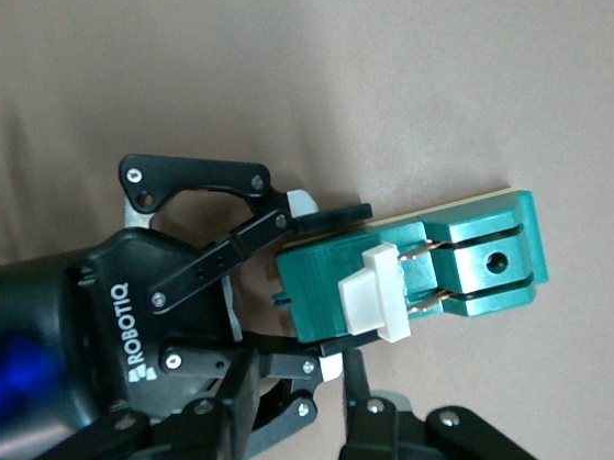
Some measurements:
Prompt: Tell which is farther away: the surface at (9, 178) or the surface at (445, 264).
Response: the surface at (9, 178)

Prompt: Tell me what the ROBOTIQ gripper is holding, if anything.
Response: It is holding a teal block-like device with a white plastic piece on it.

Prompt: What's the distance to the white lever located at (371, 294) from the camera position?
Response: 166 mm

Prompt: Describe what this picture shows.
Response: A black Robotiq gripper grasps a teal device with a white plastic piece above a plain beige surface, with more black mechanical fingers at the bottom edge.

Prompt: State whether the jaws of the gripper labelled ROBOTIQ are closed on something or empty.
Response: Closed on something

